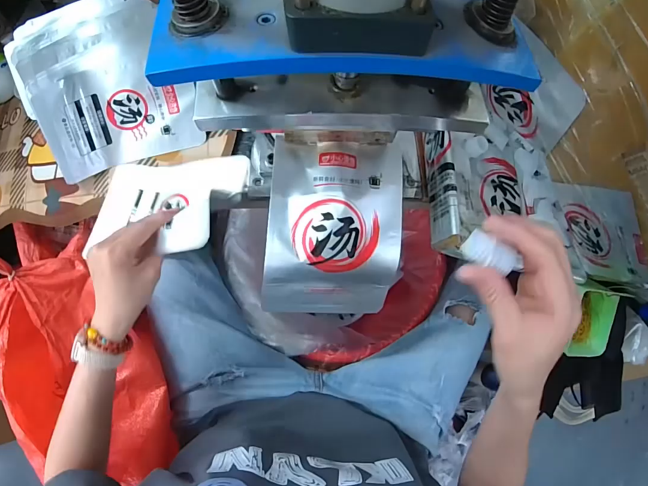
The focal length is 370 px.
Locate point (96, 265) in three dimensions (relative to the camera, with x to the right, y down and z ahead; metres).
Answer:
(-0.204, 0.019, 0.287)

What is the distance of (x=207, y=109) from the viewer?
0.855 feet

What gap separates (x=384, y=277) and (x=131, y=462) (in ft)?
1.33

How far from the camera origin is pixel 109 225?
14.66 inches

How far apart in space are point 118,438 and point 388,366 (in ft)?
1.31

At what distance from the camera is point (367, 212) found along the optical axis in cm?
34.9

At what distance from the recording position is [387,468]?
0.29 meters

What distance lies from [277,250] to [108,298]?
165mm

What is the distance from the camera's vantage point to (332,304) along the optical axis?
1.265 feet

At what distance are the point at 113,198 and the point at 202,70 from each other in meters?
0.28

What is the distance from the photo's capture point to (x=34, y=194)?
15.51 inches

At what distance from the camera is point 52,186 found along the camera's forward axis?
39.7cm

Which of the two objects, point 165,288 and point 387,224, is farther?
point 165,288

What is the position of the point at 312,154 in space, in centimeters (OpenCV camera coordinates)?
(-0.9, -8.6, 35.4)

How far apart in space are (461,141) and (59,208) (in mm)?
518

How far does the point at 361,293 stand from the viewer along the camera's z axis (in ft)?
1.23

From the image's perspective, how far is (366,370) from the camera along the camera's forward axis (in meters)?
0.52

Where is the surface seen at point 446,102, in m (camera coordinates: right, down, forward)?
(0.103, -0.111, 0.270)

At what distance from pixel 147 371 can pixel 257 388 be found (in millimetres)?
153
